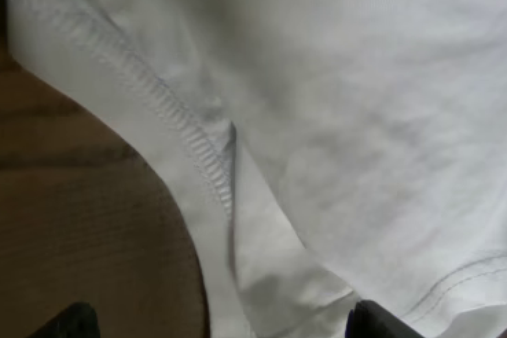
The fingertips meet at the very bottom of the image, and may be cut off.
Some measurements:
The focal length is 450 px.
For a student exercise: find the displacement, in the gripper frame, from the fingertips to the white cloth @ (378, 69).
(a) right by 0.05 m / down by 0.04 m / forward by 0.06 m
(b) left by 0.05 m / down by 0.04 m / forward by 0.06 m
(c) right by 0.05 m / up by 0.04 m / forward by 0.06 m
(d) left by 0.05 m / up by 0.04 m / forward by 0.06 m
(c)
